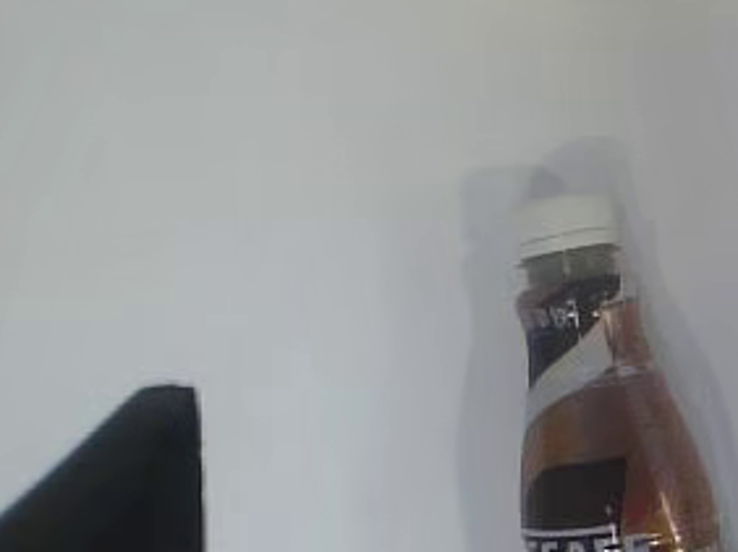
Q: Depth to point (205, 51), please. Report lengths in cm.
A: Approx. 43.5 centimetres
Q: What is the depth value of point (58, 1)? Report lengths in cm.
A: Approx. 43.9 centimetres
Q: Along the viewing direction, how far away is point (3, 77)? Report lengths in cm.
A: Approx. 44.0 centimetres
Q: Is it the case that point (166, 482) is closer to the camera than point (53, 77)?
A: Yes
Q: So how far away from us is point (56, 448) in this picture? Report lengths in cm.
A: Approx. 43.5 centimetres
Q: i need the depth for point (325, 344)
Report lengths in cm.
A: Approx. 43.0 centimetres
